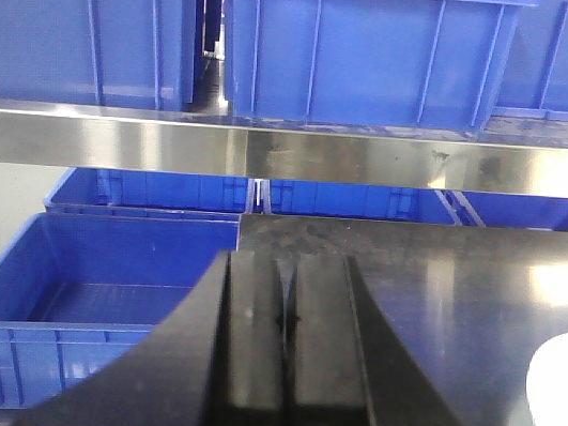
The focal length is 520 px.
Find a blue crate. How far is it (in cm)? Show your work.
Pixel: (329, 44)
Edges: (226, 32), (506, 55)
Size in pixels = sqrt((506 - 226)^2 + (55 - 32)^2) = 281 px
True size ≈ 31.8 cm
Depth = focal length * true size / size in pixels = 520 * 31.8 / 281 = 58.8 cm
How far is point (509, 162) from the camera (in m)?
0.577
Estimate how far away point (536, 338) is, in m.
0.444
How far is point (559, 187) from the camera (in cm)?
59.1
